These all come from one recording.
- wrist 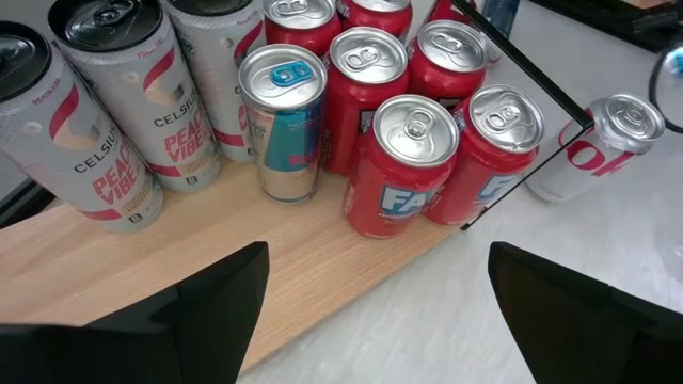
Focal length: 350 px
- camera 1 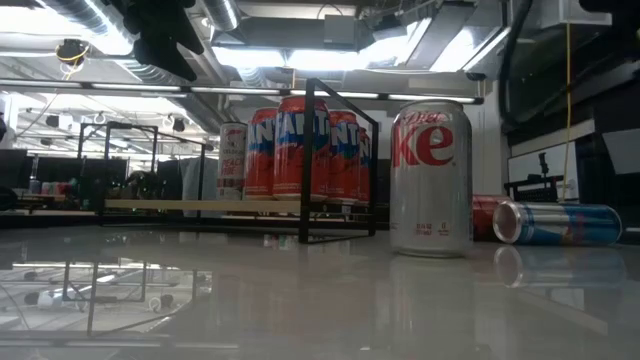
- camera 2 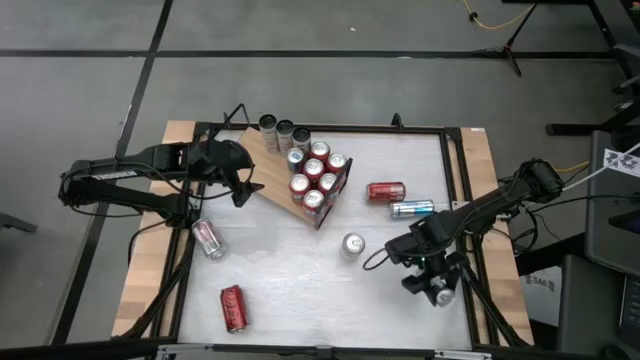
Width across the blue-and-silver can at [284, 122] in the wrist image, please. 4.6 centimeters, roughly.
